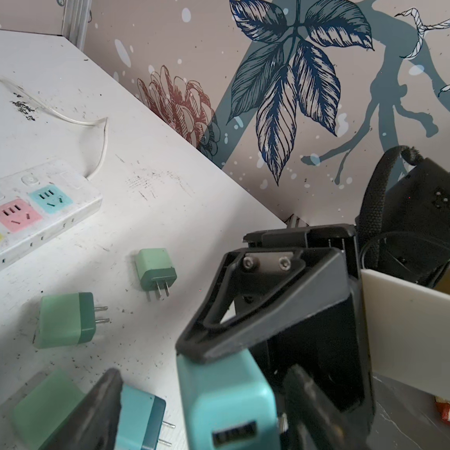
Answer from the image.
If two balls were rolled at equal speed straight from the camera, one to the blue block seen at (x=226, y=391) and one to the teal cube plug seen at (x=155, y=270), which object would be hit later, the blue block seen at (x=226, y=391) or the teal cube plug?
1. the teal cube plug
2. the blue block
1
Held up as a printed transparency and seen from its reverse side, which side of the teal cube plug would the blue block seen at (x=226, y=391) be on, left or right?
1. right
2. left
2
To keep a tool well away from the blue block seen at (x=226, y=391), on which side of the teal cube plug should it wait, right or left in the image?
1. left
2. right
1
